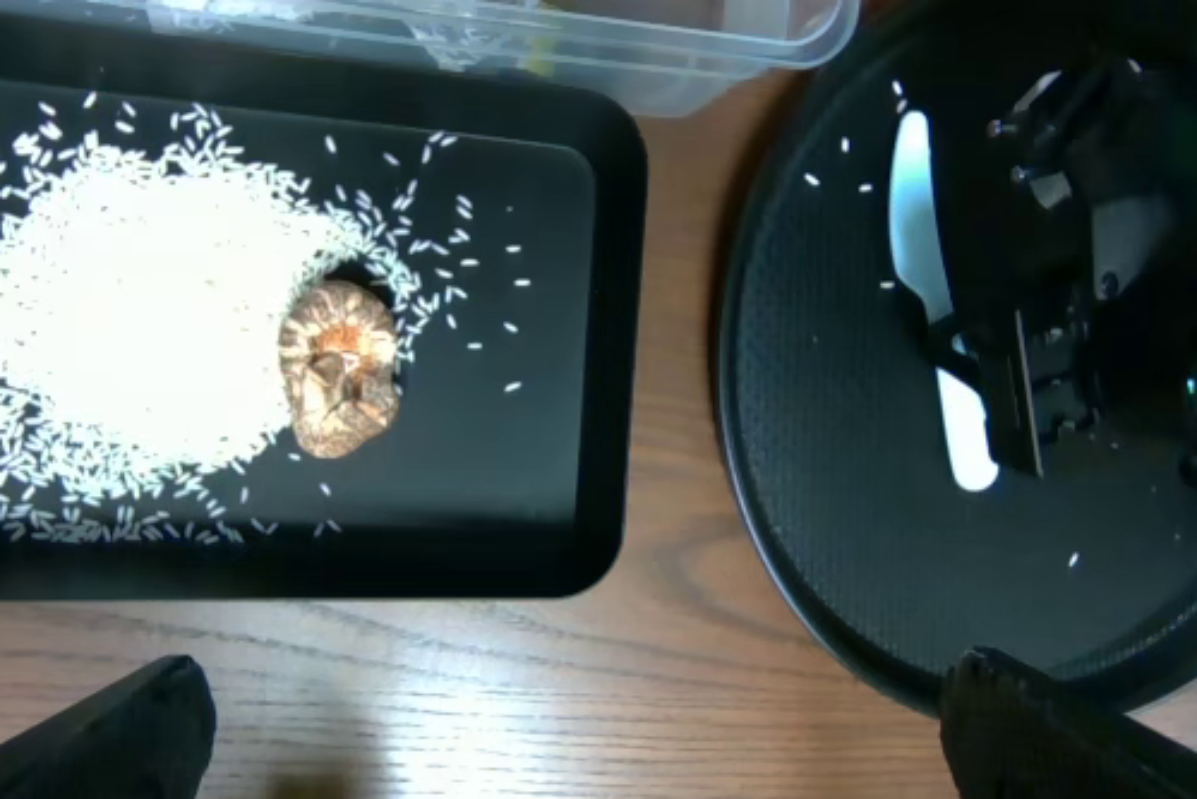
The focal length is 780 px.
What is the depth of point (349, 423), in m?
0.283
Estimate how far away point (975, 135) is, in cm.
35.3
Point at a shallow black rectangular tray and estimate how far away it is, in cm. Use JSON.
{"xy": [480, 497], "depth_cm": 32.3}
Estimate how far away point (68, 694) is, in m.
0.295
